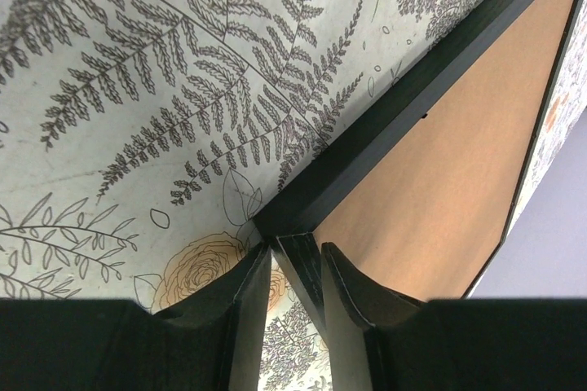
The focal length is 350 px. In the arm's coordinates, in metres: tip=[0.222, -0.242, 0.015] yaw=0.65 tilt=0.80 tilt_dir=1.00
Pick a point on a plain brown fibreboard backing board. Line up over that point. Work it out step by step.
Plain brown fibreboard backing board: at (414, 226)
Going straight down, the gripper lands at: (294, 243)
Gap right in the image ≈ 0.112 m
Gap up in the image ≈ -0.054 m (as if seen from straight overhead; perspective puts the point's pixel above the landing spot)
Image right, in the arm's axes = (cos(yaw), sin(yaw)) = (cos(0.65), sin(0.65)) = (0.796, 0.605)
Image up, in the arm's axes = (-sin(yaw), cos(yaw)) = (-0.605, 0.796)
Move = gap right * image right + gap up * image up = 0.112 * (0.796, 0.605) + (-0.054) * (-0.605, 0.796) = (0.122, 0.025) m
Goal = tip + move = (0.222, -0.242) + (0.122, 0.025) = (0.344, -0.217) m
Distance to move = sqrt(0.122^2 + 0.025^2) = 0.125 m
Lined up to begin with (within 0.02 m)? 0.125 >= 0.02, so no
